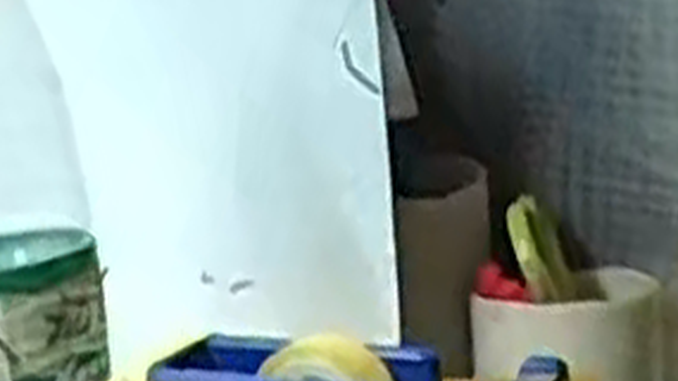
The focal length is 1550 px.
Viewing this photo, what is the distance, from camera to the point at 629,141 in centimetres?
70.7

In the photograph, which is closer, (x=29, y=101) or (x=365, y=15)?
(x=29, y=101)

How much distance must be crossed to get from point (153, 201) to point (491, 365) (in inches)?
6.62

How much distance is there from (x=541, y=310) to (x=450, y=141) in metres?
0.10

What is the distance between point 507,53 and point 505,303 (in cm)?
13.4

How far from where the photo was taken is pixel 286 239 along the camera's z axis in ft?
2.21

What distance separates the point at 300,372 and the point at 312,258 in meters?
0.22

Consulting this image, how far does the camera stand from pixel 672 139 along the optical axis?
0.69 metres

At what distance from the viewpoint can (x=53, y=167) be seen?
50.9cm

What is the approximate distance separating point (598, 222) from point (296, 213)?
0.16m

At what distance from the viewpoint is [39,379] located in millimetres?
477

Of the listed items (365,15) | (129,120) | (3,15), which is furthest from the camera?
(129,120)

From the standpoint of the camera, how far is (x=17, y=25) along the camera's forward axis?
494 mm

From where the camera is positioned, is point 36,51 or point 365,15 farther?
point 365,15

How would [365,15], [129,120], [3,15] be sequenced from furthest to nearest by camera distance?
[129,120], [365,15], [3,15]

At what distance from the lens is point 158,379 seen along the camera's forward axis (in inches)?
18.15

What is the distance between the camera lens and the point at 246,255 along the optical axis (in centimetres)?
68.6

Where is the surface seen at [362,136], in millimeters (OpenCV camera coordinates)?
(10, -22, 643)

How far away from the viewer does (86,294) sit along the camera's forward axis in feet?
1.59

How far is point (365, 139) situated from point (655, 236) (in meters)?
0.16

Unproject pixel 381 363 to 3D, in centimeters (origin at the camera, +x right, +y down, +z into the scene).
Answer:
(1.3, 5.1, 45.6)

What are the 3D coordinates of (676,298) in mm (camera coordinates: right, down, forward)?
(156, 50, 711)
